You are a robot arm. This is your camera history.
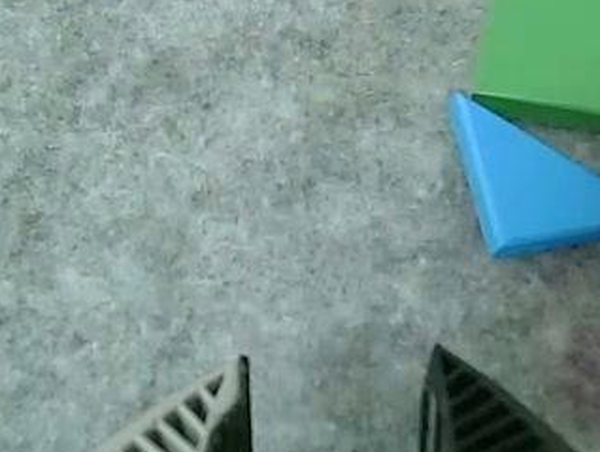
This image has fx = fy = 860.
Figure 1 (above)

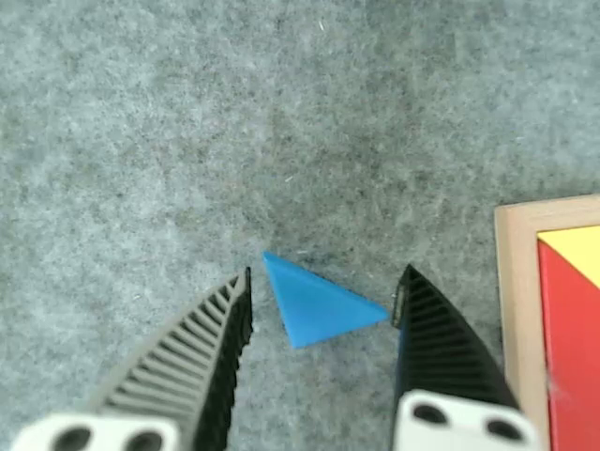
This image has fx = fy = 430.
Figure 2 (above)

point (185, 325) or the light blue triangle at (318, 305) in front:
Point (185, 325).
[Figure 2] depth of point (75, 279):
13.8 centimetres.
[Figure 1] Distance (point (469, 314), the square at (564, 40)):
5.8 centimetres.
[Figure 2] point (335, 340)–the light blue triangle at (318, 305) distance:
1.8 centimetres.
